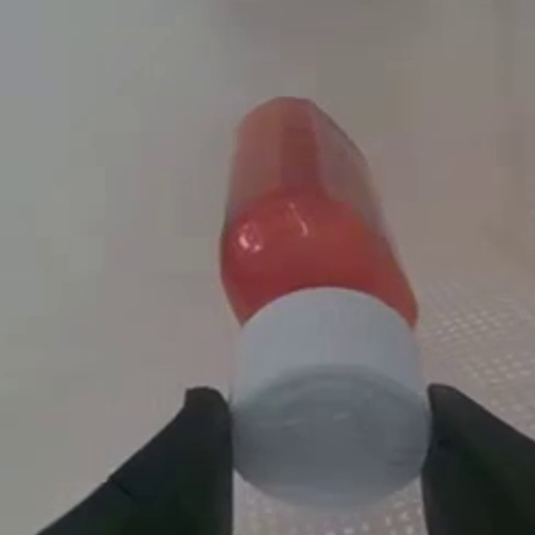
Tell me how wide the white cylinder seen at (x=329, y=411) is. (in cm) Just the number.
2.5
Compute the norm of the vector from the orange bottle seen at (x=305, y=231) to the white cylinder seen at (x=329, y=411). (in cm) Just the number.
2.8
